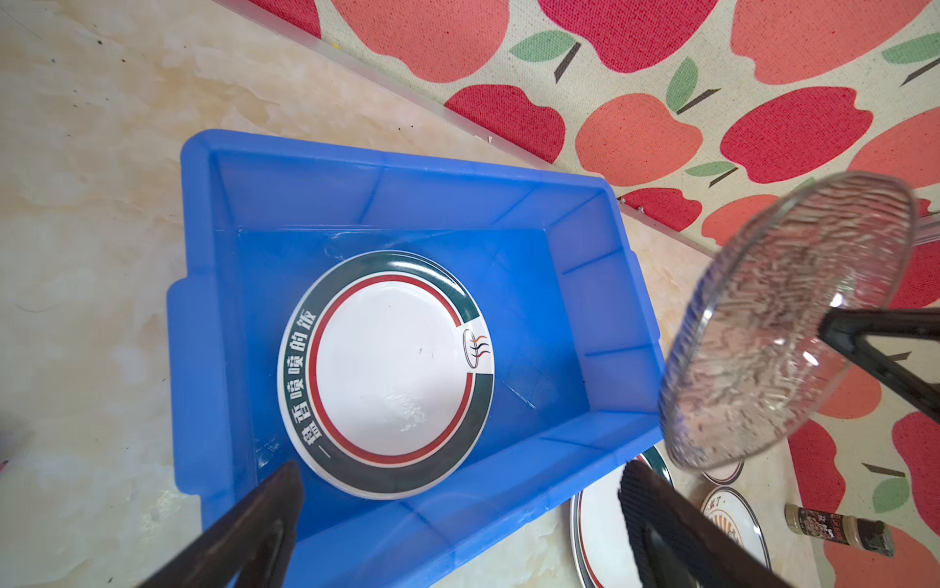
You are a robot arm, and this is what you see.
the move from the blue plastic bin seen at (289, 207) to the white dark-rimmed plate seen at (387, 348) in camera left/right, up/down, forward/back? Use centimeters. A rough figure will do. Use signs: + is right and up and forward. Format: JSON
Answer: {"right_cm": 6, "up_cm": -10, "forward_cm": 3}
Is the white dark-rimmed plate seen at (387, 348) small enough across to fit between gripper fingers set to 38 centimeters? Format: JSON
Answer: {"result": true}
